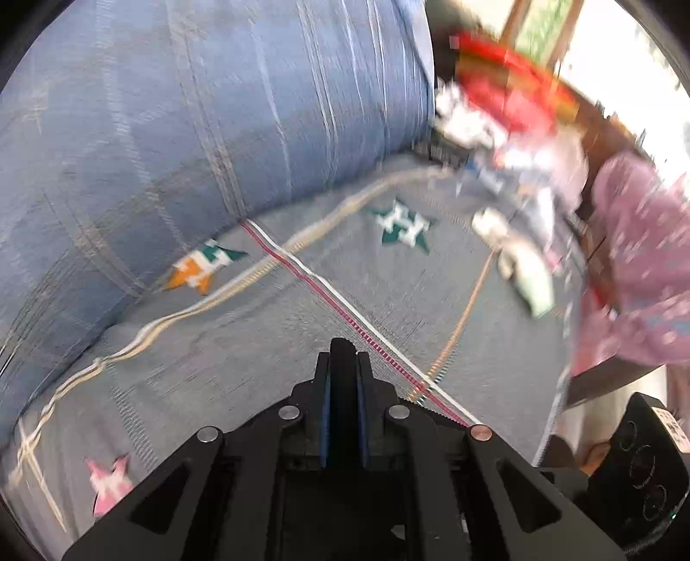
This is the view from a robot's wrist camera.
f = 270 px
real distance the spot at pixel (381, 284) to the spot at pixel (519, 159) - 43 centimetres.
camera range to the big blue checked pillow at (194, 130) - 20 centimetres.
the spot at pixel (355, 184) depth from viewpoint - 40 centimetres.
